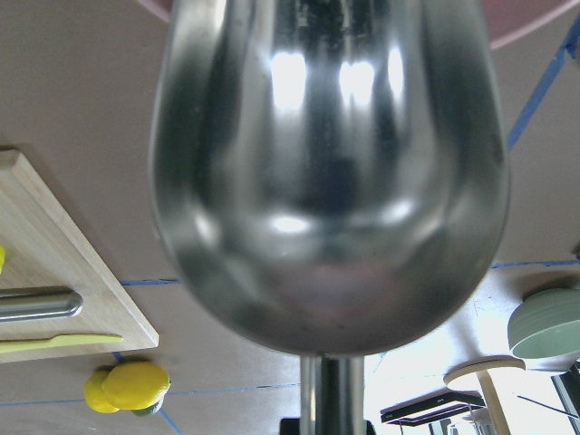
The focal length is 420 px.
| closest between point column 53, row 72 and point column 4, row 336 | point column 53, row 72 |
